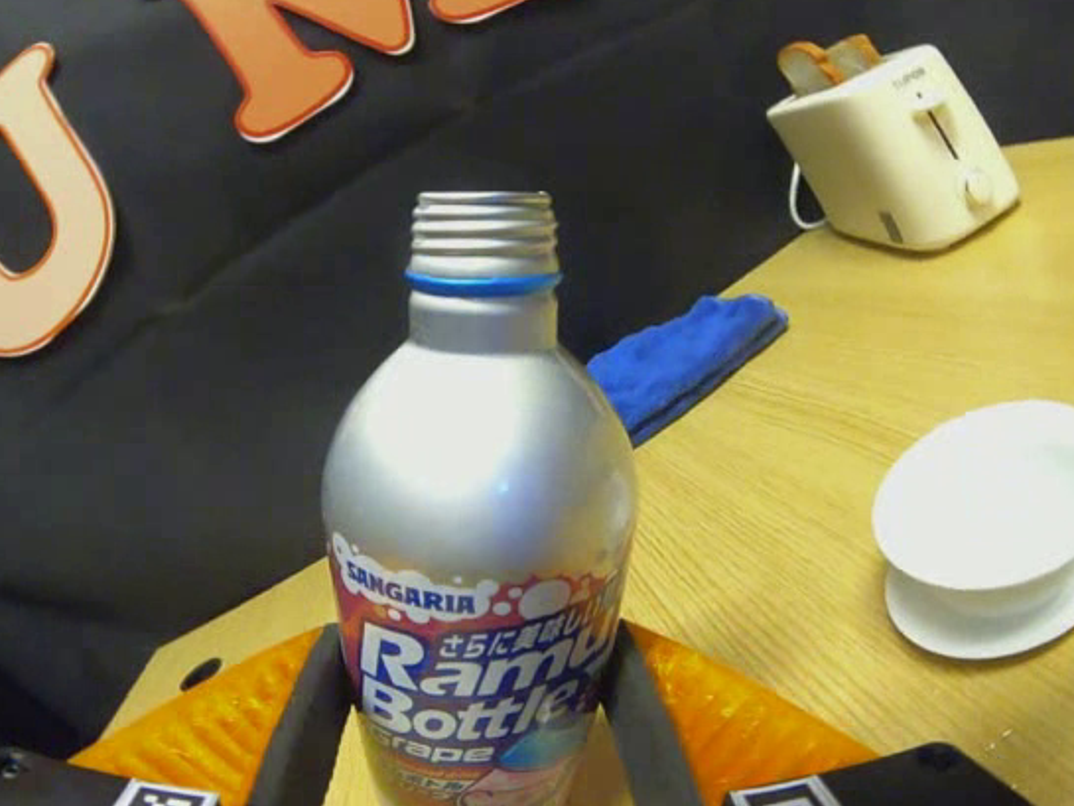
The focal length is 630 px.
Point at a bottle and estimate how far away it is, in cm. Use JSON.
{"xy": [483, 460], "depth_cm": 9.4}
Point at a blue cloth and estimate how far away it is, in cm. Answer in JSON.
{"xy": [659, 371], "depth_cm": 45.5}
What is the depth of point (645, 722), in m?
0.097
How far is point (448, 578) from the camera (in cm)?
9.2
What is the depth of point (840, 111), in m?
0.375
